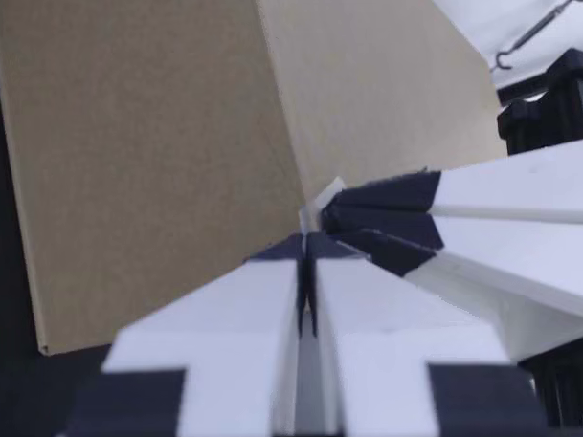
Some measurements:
[request] Please report the distance between the lens and the spot at <49, 133>.
A. 34 centimetres
B. 23 centimetres
[reply] B. 23 centimetres
[request] Guess how far the spot at <377, 138> is from the lens.
A. 24 centimetres
B. 15 centimetres
[reply] A. 24 centimetres
[request] The spot at <377, 138> to the spot at <51, 316>, how far?
A. 25 centimetres
B. 46 centimetres
C. 14 centimetres
D. 83 centimetres
[reply] C. 14 centimetres
[request] How far back from the lens is the spot at <100, 63>?
A. 36 centimetres
B. 22 centimetres
C. 59 centimetres
[reply] B. 22 centimetres
[request] Figure out the depth difference between the spot at <9, 129> and the closer spot at <234, 199>
A. 5 centimetres
B. 3 centimetres
[reply] A. 5 centimetres
[request] Estimate the camera's range to the spot at <51, 316>.
A. 15 centimetres
B. 22 centimetres
[reply] B. 22 centimetres
